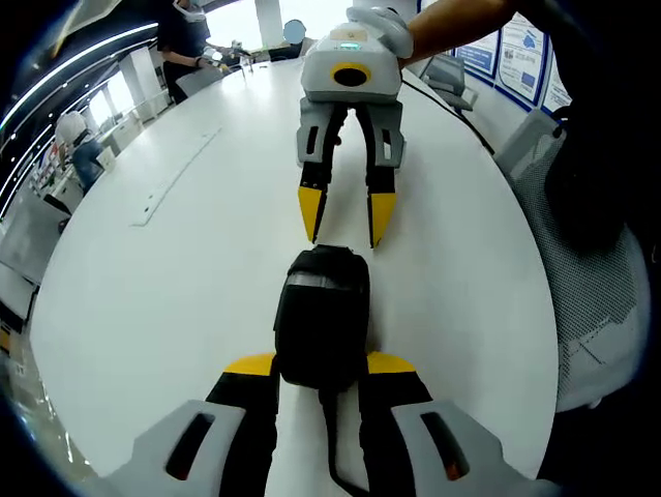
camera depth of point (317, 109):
16 cm
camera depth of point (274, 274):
19 cm
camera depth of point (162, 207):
26 cm
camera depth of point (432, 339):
15 cm
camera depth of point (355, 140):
32 cm
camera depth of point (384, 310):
17 cm
